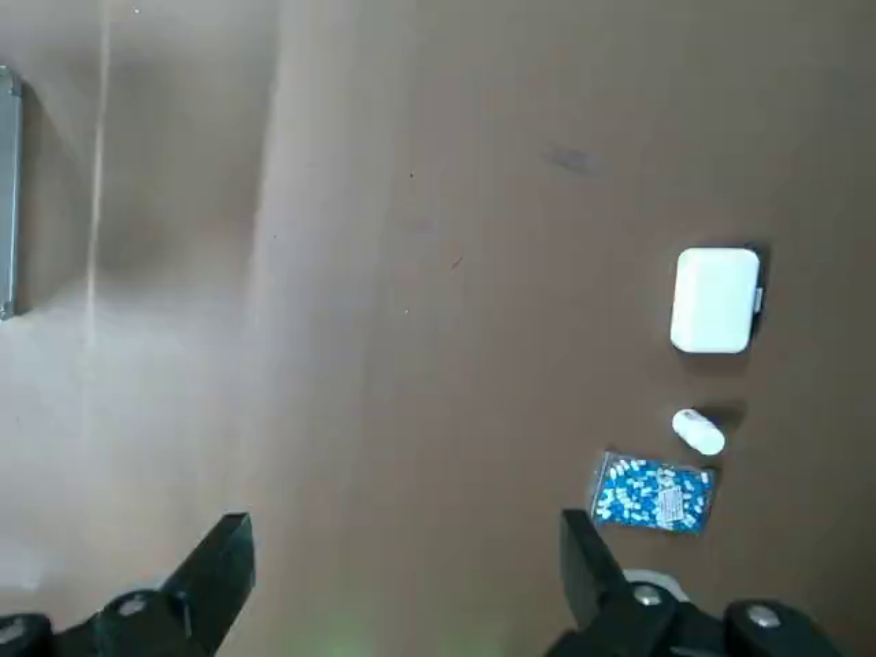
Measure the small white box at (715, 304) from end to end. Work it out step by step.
Real span ≈ 10.7 cm
Opposite edges: (715, 248), (715, 352)
Apparent span = 352 - 248 = 104 px
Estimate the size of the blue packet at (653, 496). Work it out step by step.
Real span ≈ 13.8 cm
Opposite edges: (596, 486), (709, 506)
Apparent span = √((709 - 596)² + (506 - 486)²) = 115 px
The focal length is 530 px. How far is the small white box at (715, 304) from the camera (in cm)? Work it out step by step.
Depth = focal length × real span / apparent span = 530 × 10.7 / 104 = 54.5 cm
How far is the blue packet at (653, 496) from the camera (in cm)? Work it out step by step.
Depth = focal length × real span / apparent span = 530 × 13.8 / 115 = 63.6 cm
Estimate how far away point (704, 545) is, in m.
0.635
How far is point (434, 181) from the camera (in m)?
0.539
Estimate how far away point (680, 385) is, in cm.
59.2
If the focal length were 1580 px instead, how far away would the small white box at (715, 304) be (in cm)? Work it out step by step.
Depth = focal length × real span / apparent span = 1580 × 10.7 / 104 = 162.6 cm
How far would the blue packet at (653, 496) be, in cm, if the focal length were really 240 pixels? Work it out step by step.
Depth = focal length × real span / apparent span = 240 × 13.8 / 115 = 28.8 cm
